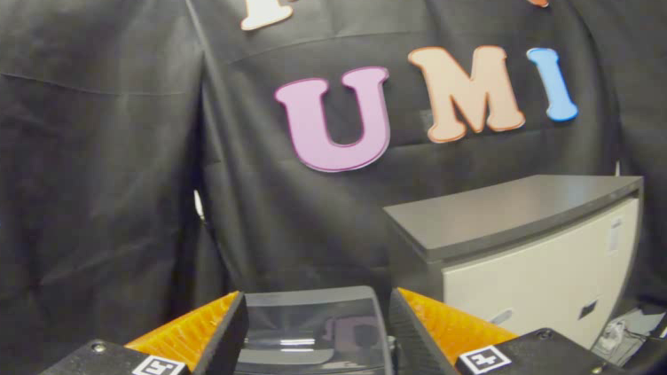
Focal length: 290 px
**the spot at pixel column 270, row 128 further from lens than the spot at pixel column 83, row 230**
yep

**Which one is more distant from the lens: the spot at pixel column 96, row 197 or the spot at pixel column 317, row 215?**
spot at pixel column 317, row 215

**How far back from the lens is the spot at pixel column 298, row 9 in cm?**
61

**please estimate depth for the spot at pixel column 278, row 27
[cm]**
61

